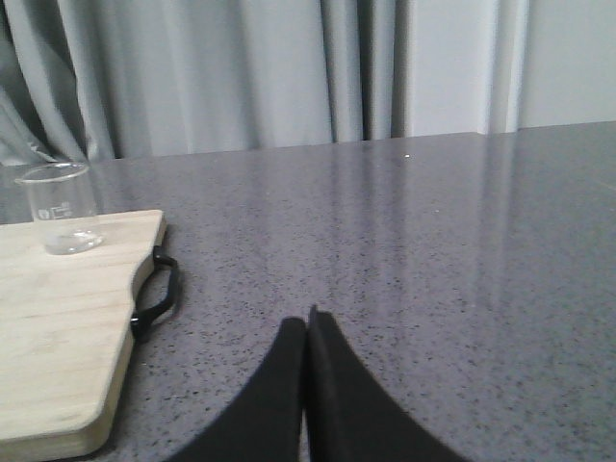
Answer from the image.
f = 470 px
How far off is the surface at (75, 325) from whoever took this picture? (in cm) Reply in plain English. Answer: The scene depth at the surface at (75, 325) is 27.0 centimeters.
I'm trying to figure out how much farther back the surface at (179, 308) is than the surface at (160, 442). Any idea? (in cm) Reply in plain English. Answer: The range offset of the surface at (179, 308) beyond the surface at (160, 442) is 10.5 centimeters.
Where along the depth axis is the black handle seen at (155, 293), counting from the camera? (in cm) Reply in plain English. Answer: The camera's distance to the black handle seen at (155, 293) comes out to 33.8 centimeters.
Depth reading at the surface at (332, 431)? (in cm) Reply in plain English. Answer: From the viewpoint of this photo, the surface at (332, 431) is 7.0 centimeters away.
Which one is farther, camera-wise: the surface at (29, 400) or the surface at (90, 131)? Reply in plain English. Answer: Between the surface at (29, 400) and the surface at (90, 131), the more distant from the lens is the surface at (90, 131).
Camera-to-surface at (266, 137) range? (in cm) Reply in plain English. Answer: From the lens, the surface at (266, 137) is about 76.6 centimeters away.
